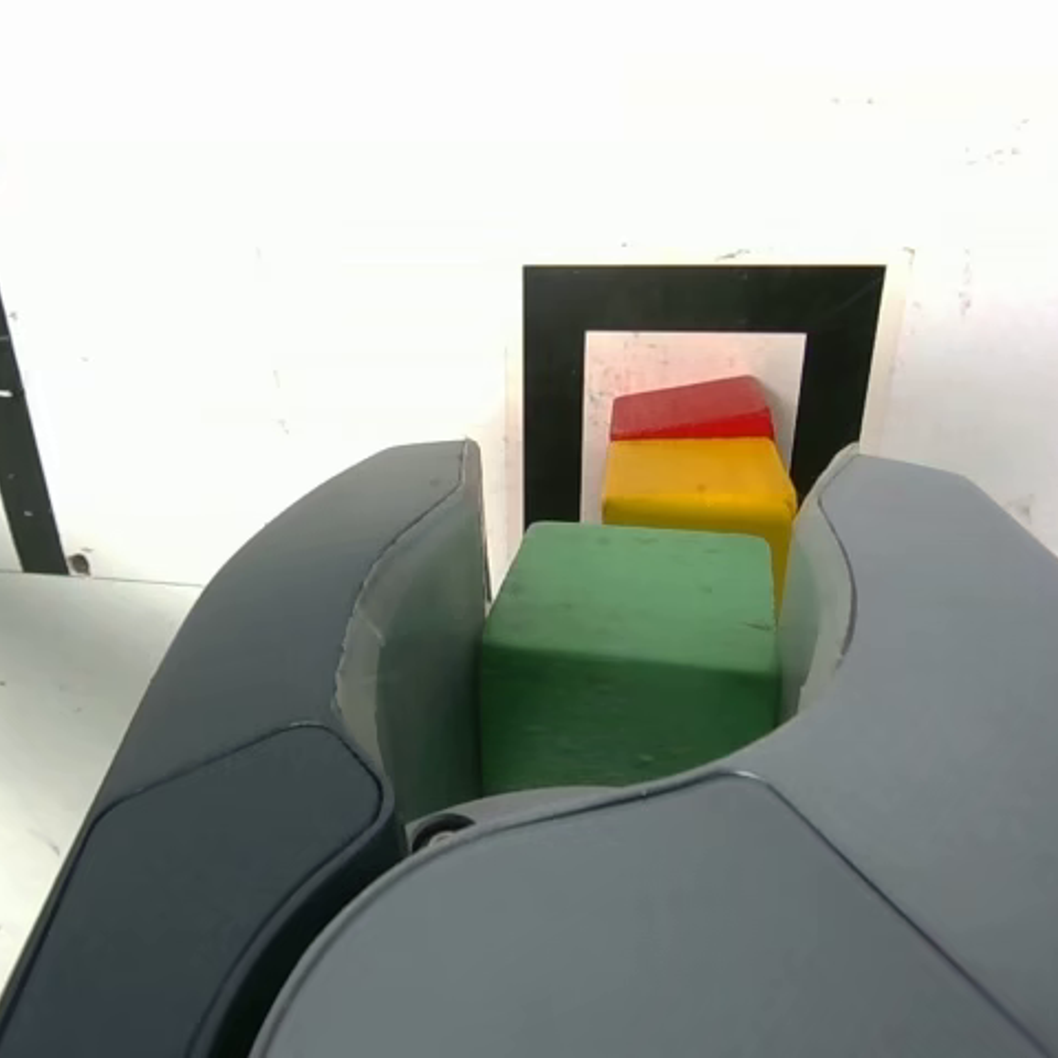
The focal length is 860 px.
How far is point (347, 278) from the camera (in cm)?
25.6
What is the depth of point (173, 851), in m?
0.07
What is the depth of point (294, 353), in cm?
26.8
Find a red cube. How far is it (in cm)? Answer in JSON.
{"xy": [693, 406], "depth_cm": 23.1}
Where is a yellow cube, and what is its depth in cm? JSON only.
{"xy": [702, 492], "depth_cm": 18.9}
